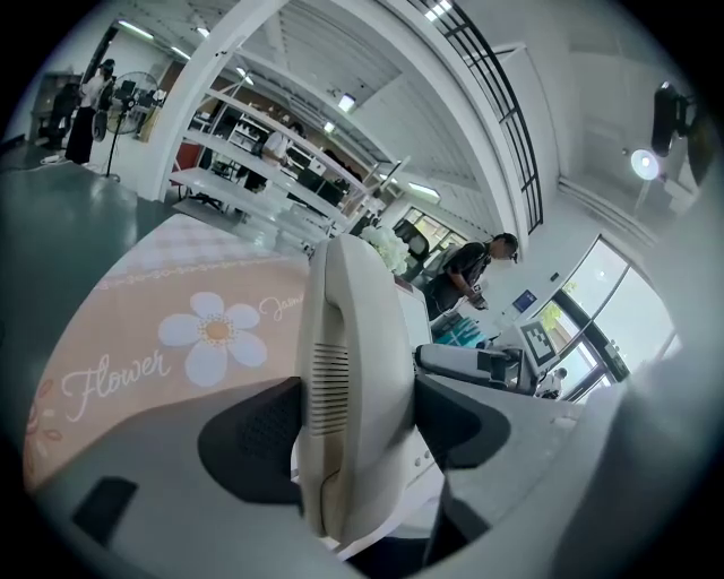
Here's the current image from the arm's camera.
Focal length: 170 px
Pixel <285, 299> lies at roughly 0.40 m from the camera.
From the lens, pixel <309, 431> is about 0.07 m away.
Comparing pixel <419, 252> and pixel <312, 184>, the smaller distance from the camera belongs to pixel <419, 252>.
